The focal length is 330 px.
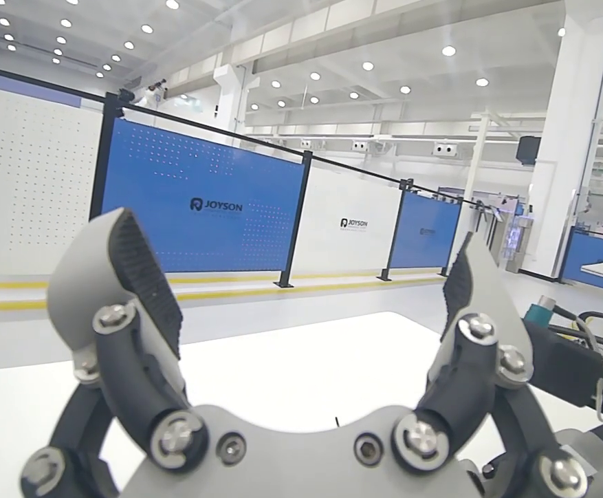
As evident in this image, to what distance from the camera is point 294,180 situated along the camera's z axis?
2.578 meters

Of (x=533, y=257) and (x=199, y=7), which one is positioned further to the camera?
(x=199, y=7)

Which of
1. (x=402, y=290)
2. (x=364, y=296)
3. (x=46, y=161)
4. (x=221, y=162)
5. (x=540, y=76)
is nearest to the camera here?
(x=46, y=161)

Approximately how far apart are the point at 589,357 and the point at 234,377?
0.407 meters

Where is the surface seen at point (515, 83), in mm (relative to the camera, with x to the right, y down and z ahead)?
(3772, -2903, 5435)

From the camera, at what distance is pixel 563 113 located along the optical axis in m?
3.841

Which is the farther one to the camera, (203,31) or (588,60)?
(203,31)

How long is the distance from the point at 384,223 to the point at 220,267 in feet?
6.075

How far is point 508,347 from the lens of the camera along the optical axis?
82mm

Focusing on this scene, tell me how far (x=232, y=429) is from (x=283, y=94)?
7270 millimetres

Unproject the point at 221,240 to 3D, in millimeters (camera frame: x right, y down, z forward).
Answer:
(-575, -64, 2366)

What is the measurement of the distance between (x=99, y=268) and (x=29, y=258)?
2229 mm

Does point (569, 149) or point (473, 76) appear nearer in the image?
point (569, 149)

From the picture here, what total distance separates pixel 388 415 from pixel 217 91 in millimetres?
7317

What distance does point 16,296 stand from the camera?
169.6 centimetres

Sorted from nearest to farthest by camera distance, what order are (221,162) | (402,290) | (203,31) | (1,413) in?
(1,413), (221,162), (402,290), (203,31)

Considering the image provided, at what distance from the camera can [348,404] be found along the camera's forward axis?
47.2 centimetres

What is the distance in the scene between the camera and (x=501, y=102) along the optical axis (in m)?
5.537

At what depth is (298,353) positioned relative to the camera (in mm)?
581

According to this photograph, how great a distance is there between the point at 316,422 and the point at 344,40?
271.68 inches

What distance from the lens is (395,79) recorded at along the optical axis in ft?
19.975

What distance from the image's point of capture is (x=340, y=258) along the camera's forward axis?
3260 millimetres

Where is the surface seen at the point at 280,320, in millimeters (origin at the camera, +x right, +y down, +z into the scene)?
(-138, 470, 2216)
